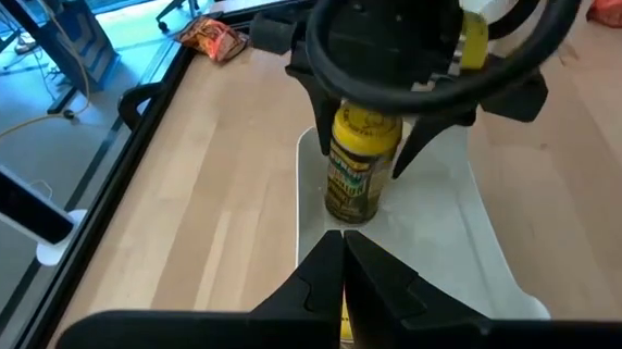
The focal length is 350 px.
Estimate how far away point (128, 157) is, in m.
0.47
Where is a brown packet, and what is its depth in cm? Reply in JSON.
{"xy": [208, 36], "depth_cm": 59.7}
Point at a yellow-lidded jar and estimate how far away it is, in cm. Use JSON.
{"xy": [365, 139], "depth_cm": 23.9}
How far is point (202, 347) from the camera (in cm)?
3.5
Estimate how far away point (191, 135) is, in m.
0.49
